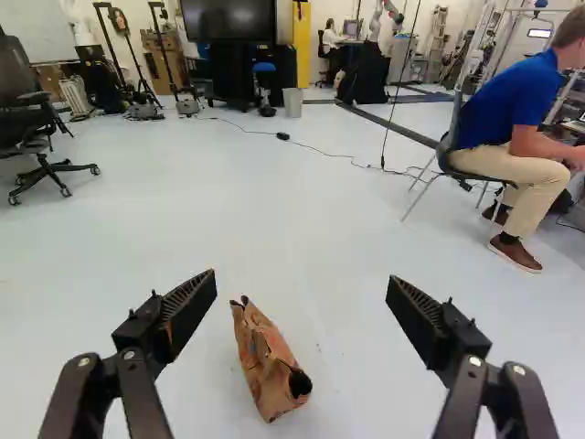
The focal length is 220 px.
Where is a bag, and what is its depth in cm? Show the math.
Location: (281, 388)
Opposite edges: (232, 301), (292, 409)
Apparent size = sqrt((292 - 232)**2 + (409 - 301)**2) = 124 px
True size ~ 35.1 cm
Depth = focal length * true size / apparent size = 220 * 35.1 / 124 = 62.3 cm
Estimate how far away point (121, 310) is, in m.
1.040
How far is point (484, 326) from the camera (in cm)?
101.9
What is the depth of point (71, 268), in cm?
121.3
